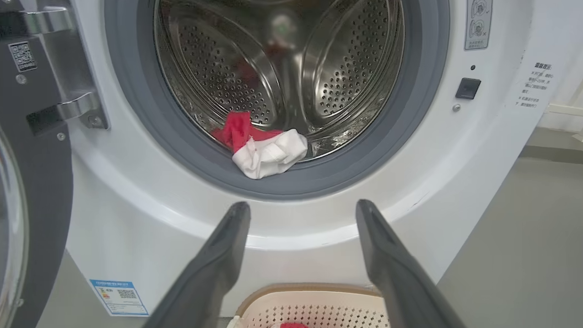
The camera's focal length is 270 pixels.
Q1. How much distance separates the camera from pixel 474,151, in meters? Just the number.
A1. 0.312

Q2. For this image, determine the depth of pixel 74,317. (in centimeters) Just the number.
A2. 48.9

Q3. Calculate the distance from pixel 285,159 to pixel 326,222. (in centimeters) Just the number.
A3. 11.1

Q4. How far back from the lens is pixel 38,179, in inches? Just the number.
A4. 9.1

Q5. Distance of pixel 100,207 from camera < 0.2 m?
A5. no

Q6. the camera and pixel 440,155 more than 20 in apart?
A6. no

